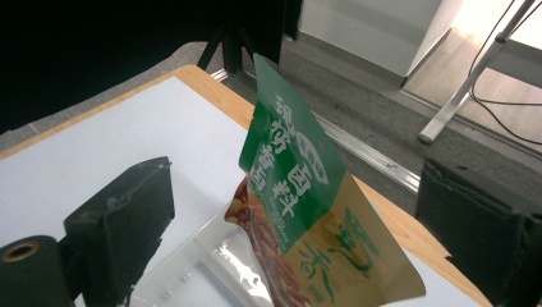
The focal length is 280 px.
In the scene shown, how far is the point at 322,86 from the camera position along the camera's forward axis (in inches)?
62.00

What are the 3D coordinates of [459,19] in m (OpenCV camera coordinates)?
(1.451, -1.024, 2.117)

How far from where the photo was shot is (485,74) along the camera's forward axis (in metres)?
1.68

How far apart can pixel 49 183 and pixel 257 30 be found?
1.26 metres

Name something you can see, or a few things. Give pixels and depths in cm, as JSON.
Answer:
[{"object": "pouch", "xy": [301, 192], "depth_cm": 19.8}]

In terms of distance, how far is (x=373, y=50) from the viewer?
1.58m

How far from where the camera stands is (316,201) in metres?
0.18

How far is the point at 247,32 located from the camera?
57.28 inches

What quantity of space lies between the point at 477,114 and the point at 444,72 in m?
0.37

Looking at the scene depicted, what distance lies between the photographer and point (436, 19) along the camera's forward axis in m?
1.36

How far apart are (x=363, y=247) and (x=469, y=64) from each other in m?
2.11

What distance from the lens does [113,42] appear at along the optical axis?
1.12 metres

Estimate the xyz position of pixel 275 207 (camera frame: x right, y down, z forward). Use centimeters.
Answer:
(0.4, 4.4, 22.5)

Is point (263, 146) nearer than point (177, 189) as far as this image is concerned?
Yes

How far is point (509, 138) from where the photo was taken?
1.37 m

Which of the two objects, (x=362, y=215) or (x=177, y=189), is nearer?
(x=362, y=215)

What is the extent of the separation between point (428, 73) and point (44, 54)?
189.8 centimetres

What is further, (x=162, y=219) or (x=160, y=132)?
(x=160, y=132)
